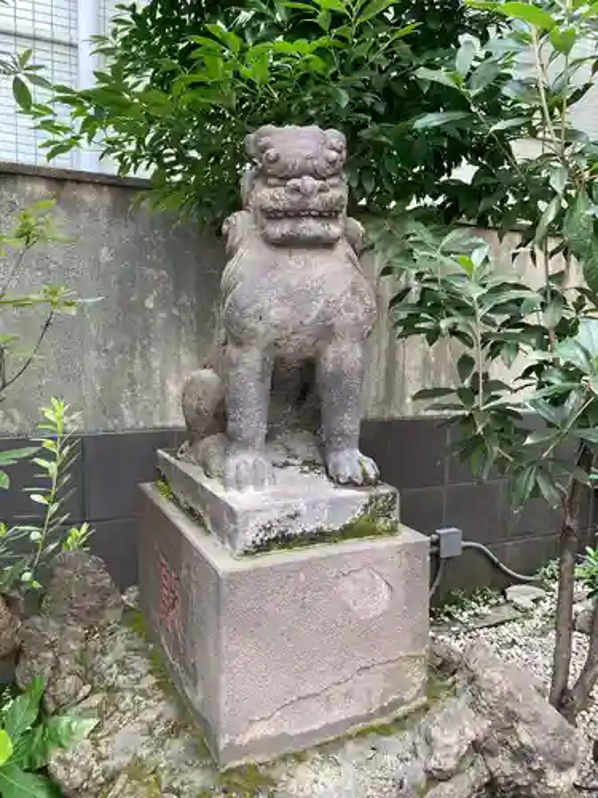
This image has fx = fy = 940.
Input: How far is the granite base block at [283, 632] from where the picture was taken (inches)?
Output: ~76.0 in.
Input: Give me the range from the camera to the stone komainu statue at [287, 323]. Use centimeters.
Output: ~201.1 cm.
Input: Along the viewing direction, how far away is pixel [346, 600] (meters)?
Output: ~1.987 m.
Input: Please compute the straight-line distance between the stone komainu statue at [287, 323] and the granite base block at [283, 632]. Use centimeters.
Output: ~64.7 cm.
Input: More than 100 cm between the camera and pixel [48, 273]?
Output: Yes.
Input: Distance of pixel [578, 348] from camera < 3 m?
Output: Yes.
